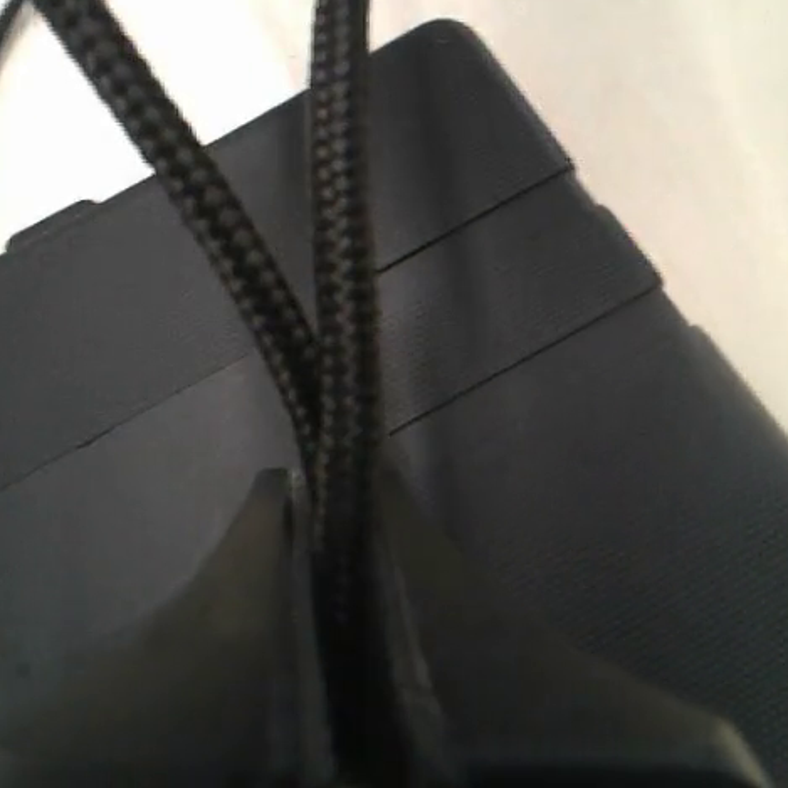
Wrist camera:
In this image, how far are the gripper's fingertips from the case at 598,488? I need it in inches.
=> 3.2 inches
